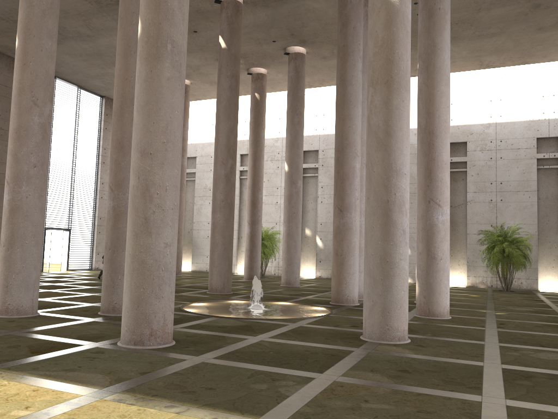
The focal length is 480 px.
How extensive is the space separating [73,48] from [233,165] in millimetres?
11413

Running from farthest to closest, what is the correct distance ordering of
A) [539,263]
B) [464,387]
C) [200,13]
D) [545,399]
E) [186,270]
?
[186,270], [539,263], [200,13], [464,387], [545,399]

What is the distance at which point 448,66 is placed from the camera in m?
12.4

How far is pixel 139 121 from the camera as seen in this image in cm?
764

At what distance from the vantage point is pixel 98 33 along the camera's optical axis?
20.6 meters

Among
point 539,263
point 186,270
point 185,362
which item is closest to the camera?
point 185,362

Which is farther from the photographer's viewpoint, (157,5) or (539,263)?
(539,263)

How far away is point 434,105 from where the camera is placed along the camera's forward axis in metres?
12.2

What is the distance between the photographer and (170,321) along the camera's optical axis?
24.9ft

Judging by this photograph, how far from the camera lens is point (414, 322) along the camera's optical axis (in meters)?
10.9

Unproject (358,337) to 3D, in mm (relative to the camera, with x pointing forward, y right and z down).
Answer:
(8810, 1446, 2330)

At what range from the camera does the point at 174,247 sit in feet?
25.3

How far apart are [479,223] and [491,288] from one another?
3.20 m

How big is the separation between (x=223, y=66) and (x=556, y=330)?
12734 mm

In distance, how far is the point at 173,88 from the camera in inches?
304

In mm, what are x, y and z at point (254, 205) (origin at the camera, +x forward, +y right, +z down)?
(23562, -1209, -199)

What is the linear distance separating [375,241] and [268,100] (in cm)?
2252

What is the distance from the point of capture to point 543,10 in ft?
57.6

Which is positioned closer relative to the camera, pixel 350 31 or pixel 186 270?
pixel 350 31

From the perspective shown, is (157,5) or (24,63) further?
(24,63)

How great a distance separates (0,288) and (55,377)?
536cm

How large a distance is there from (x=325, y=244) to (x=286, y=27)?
12347mm

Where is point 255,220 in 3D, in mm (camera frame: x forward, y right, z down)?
(23514, -1127, 517)
